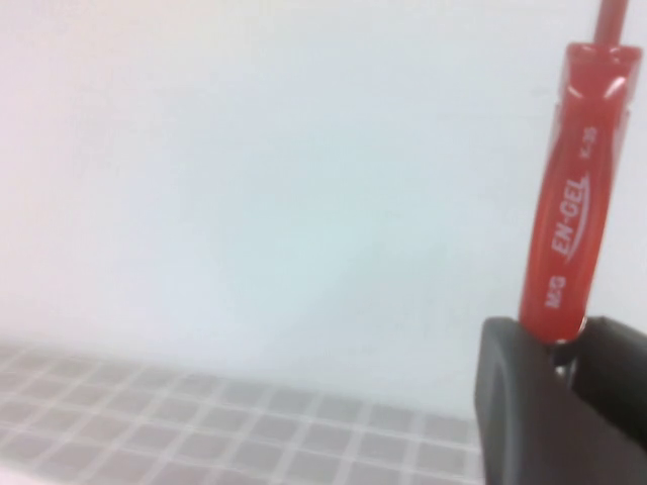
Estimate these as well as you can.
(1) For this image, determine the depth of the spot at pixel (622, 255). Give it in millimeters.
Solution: Estimated at 417 millimeters.
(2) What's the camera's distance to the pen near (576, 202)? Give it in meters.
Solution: Depth: 0.105 meters.
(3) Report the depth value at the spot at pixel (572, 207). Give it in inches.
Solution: 4.2 inches, roughly.
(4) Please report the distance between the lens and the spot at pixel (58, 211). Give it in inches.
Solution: Roughly 21.6 inches from the viewpoint.
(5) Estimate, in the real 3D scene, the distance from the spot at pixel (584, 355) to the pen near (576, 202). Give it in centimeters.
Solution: 2.9 centimeters or so.
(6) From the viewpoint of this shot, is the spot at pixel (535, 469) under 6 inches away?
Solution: Yes.
